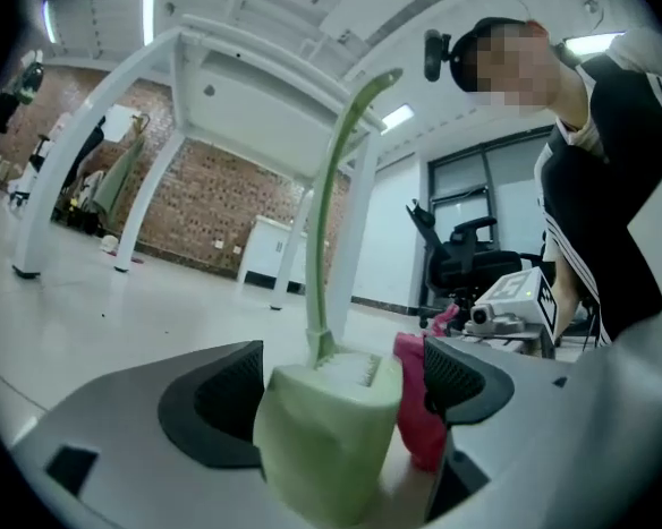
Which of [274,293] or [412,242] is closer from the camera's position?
[274,293]

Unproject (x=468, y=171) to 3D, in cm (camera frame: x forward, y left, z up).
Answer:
(188.6, -204.5, 138.7)

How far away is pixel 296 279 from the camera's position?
6.901 feet

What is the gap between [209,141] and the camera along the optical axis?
61.4 centimetres

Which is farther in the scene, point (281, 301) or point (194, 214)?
point (194, 214)

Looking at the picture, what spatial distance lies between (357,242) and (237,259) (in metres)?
2.130

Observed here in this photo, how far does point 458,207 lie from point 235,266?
123.93 inches

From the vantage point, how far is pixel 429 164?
243.4cm

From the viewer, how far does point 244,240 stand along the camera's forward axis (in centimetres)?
217.5

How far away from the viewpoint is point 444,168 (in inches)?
88.61

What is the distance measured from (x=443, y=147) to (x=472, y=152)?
0.459 metres

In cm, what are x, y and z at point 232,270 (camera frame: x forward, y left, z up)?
(209.4, 128.0, -8.2)

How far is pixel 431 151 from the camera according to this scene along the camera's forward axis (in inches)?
86.48

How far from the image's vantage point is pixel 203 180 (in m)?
1.835

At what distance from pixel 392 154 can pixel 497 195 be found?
77.46 inches

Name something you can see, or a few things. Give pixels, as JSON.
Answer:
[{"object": "long handle", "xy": [321, 205]}, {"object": "holder", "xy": [321, 432]}]

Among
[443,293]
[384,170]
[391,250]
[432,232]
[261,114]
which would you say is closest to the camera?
[261,114]

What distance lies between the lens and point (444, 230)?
2.083m
